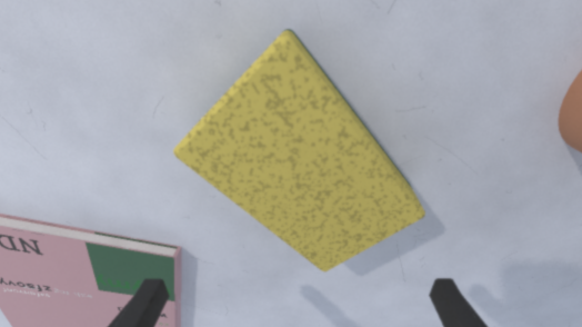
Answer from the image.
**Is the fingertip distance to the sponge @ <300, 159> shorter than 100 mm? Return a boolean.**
true

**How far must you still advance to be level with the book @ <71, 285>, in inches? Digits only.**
2.1

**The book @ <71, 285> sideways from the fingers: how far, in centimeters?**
15.1 left

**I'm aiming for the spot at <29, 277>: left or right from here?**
left

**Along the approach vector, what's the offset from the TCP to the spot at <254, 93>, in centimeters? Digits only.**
2.6

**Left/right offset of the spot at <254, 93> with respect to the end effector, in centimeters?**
1.5 left

